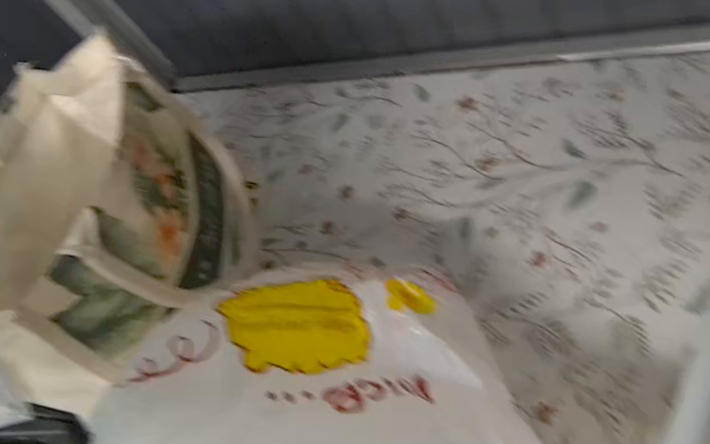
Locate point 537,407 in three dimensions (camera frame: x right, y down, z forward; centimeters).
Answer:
(12.7, 12.3, 46.1)

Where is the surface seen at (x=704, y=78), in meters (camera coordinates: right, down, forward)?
(0.277, -0.108, 0.522)

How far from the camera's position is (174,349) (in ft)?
1.11

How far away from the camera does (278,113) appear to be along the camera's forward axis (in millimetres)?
769

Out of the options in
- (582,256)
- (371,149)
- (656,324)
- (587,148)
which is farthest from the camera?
(371,149)

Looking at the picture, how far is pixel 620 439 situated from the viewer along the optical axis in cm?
42.7

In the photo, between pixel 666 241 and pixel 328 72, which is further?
pixel 328 72

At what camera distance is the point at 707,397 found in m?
0.32

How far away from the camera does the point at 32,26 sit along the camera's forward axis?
0.80m

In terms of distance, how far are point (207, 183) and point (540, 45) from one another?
0.35 meters

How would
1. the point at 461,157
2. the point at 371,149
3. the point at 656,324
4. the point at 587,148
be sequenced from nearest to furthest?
the point at 656,324 < the point at 587,148 < the point at 461,157 < the point at 371,149

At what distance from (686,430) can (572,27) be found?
0.41m

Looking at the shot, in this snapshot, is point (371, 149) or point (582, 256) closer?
point (582, 256)

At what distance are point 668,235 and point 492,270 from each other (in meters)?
0.13

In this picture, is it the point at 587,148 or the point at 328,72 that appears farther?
the point at 328,72

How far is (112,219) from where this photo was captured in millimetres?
423

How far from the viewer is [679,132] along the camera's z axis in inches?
20.09

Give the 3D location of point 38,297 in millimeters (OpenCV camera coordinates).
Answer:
(-209, 46, 393)

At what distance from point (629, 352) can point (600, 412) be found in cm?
4.4

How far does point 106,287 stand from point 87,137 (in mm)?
237

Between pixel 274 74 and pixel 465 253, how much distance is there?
1.338ft

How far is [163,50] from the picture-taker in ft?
3.00

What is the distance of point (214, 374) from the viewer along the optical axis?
32.7cm
